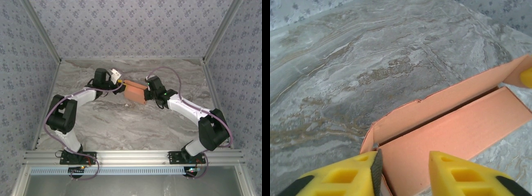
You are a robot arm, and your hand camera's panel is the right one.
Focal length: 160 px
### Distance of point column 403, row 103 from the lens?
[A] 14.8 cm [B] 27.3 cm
[B] 27.3 cm

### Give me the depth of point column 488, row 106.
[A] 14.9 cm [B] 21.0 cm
[A] 14.9 cm

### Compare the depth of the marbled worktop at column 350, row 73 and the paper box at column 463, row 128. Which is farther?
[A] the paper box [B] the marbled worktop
[B] the marbled worktop

